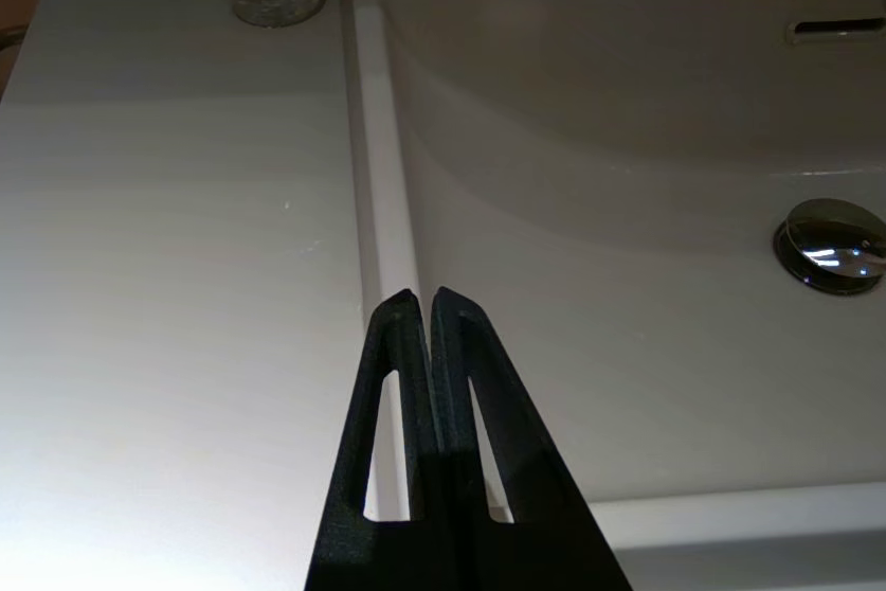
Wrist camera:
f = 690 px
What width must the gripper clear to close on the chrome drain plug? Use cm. about 6.8 centimetres
